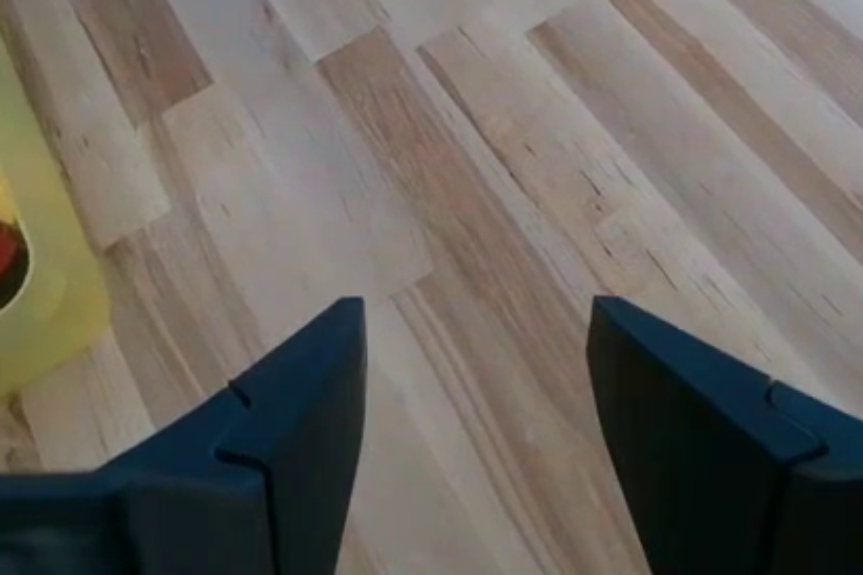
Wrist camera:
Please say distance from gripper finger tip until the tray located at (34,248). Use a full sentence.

Measured from the fingertips, the tray located at (34,248) is 18.3 cm away.

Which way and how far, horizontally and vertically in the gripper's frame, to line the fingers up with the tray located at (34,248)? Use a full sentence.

The in-plane displacement from the gripper axis to the tray located at (34,248) amounts to 14.1 cm to the left and 3.8 cm down.

